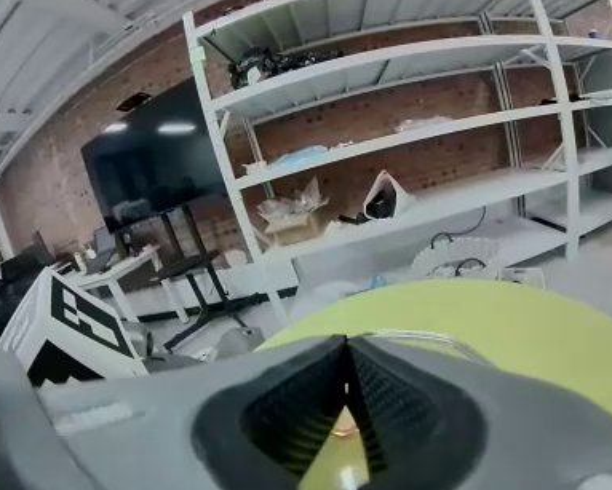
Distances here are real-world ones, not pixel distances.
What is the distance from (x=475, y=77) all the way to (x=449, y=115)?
0.419m

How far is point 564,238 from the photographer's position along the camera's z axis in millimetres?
1080

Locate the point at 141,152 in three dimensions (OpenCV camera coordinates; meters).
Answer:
(-1.121, -0.586, 1.426)

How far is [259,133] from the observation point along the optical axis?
5.648 feet

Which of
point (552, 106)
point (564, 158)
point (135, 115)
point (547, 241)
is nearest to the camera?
point (552, 106)

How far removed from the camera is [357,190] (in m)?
1.789

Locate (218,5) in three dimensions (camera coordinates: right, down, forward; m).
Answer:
(-0.802, -1.908, 1.403)

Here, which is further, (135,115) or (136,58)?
(136,58)

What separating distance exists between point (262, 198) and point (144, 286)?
1.635 m

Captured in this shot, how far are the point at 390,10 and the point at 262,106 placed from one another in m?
1.060

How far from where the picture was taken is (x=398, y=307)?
404mm

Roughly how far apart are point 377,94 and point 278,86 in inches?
35.53

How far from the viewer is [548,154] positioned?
142.4cm

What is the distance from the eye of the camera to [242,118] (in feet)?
5.124

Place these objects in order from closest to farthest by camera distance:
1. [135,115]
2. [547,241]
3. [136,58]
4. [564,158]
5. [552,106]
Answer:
[552,106]
[564,158]
[547,241]
[135,115]
[136,58]

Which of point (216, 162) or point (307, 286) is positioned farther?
point (307, 286)

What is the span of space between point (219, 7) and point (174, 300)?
261.2 cm

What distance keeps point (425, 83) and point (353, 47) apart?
0.615 m

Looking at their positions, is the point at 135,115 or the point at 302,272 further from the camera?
the point at 302,272

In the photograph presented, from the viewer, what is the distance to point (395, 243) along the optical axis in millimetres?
1867

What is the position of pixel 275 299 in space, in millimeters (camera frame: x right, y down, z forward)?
(-181, 321, 1437)

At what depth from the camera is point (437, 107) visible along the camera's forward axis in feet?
4.881

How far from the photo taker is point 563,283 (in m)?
0.987
